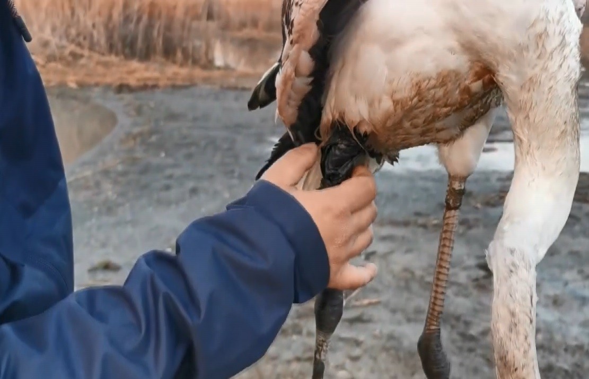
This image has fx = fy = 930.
From the viewpoint of this photo, the jacket cuff is ninety-six centimetres away.
A ruler laid along the jacket cuff would read about thirteen centimetres.
